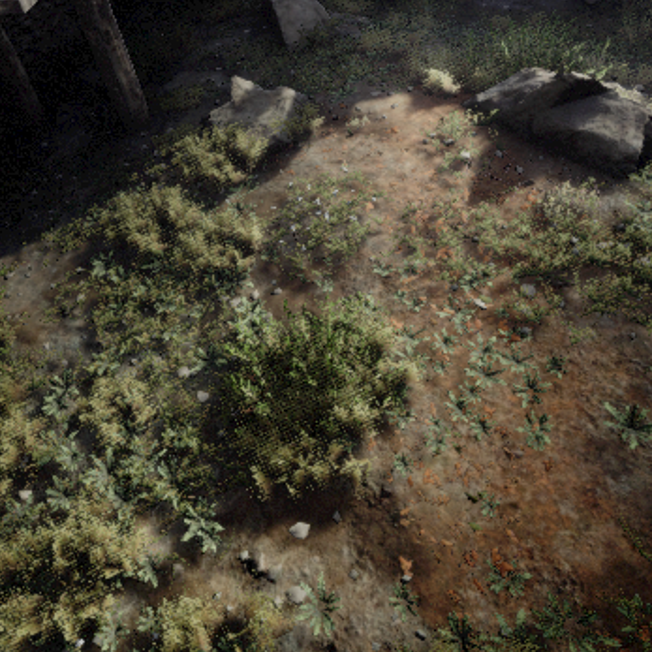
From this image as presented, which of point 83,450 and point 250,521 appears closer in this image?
point 250,521

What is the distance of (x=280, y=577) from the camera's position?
420cm

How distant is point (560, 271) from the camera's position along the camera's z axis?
5.35 metres

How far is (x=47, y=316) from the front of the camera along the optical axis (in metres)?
5.72

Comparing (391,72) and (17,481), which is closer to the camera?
(17,481)

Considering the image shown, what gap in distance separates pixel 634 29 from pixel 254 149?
254 inches

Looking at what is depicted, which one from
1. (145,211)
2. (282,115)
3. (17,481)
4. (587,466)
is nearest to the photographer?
(587,466)

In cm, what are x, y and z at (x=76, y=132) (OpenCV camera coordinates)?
(-367, -286, 808)

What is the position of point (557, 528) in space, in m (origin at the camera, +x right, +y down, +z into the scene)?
(1.35, 1.19, 4.19)

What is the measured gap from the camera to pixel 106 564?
13.7 feet

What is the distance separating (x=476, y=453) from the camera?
452 centimetres

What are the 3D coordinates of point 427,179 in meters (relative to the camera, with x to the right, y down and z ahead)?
(0.99, -1.53, 6.25)

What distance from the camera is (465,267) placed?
18.0 ft

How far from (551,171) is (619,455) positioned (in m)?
2.86

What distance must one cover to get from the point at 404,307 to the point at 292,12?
563 centimetres

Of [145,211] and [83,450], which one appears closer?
[83,450]

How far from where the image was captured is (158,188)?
6801mm

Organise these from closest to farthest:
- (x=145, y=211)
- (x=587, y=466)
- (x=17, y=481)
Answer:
(x=587, y=466) < (x=17, y=481) < (x=145, y=211)

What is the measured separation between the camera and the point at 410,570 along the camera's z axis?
4135 mm

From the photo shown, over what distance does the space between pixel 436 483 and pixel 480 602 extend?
2.33 feet

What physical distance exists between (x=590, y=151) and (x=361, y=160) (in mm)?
2148

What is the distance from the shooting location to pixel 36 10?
28.3 ft

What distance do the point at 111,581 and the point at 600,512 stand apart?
3164 millimetres
